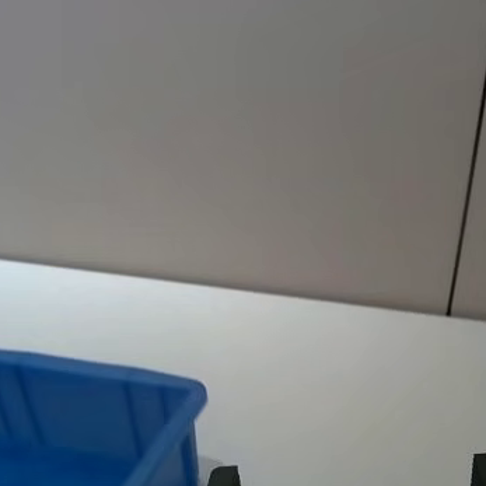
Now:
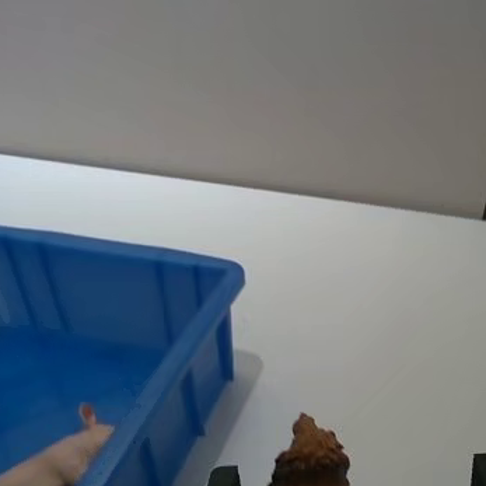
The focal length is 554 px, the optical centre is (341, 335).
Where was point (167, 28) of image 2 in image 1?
[148, 151]
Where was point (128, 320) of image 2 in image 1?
[99, 432]
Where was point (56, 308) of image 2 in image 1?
[32, 422]
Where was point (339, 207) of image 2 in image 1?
[309, 307]
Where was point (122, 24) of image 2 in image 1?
[107, 148]
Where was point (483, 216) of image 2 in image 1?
[447, 311]
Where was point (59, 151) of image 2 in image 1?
[47, 257]
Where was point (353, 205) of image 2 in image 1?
[322, 304]
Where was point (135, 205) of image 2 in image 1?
[116, 309]
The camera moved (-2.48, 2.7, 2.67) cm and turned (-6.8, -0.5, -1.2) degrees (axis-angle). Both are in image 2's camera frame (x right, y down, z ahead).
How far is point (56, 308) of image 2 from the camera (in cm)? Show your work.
Same point in image 1: (32, 422)
Lens distortion: small
Without the rotation = (32, 422) rotated by (6.8, 0.5, 1.2) degrees = (41, 349)
Disparity in y = 349 - 308 = 41 px
Pixels from centre = 349 - 335 = 14 px
Depth = (focal length * move down - pixels from centre * move ahead) / disparity = (554 * 2.7 - 14 * 2.67) / 41 = (1495.8 - 37.38) / 41 = 1458.42 / 41 = 35.6 cm
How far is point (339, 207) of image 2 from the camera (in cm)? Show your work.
Same point in image 1: (309, 307)
Lens distortion: small
Without the rotation = (309, 307) rotated by (6.8, 0.5, 1.2) degrees = (315, 240)
Disparity in y = 240 - 207 = 33 px
Pixels from centre = 240 - 335 = -95 px
Depth = (focal length * move down - pixels from centre * move ahead) / disparity = (554 * 2.7 - (-95) * 2.67) / 33 = (1495.8 - (-253.65)) / 33 = 1749.45 / 33 = 53.0 cm
